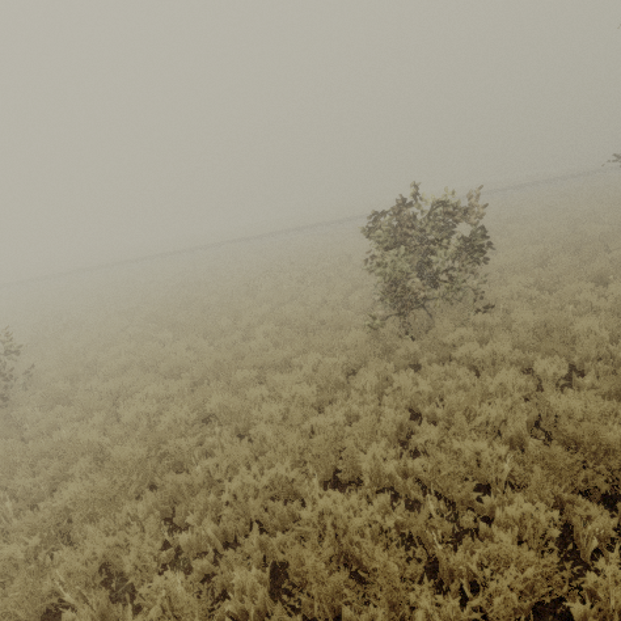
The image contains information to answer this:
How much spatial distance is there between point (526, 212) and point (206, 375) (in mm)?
20491

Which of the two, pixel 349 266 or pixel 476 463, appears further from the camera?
pixel 349 266

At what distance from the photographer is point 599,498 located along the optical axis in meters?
4.27

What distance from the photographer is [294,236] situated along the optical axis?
107ft

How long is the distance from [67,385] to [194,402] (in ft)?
13.3

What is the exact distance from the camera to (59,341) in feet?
48.0

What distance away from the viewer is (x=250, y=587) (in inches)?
155

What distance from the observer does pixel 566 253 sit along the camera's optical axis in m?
13.0

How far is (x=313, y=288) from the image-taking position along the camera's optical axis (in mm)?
14863

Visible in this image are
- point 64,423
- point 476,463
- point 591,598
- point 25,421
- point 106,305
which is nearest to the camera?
point 591,598

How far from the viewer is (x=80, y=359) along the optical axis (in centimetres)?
1217

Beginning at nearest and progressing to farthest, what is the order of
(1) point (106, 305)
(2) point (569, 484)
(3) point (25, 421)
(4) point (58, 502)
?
(2) point (569, 484) < (4) point (58, 502) < (3) point (25, 421) < (1) point (106, 305)

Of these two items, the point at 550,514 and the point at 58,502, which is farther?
the point at 58,502

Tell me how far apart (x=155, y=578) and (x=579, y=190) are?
30999 millimetres

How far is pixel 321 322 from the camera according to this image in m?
11.9

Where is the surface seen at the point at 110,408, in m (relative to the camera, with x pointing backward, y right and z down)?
(-8.90, -4.17, 2.08)

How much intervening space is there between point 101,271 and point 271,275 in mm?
20649

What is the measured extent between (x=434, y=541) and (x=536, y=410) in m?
2.49

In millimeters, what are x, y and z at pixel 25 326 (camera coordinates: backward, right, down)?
(-18223, -11876, 764)

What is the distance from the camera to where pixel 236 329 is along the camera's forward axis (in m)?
12.2

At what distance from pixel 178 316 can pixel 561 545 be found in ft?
43.0

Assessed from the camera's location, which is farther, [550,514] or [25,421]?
[25,421]
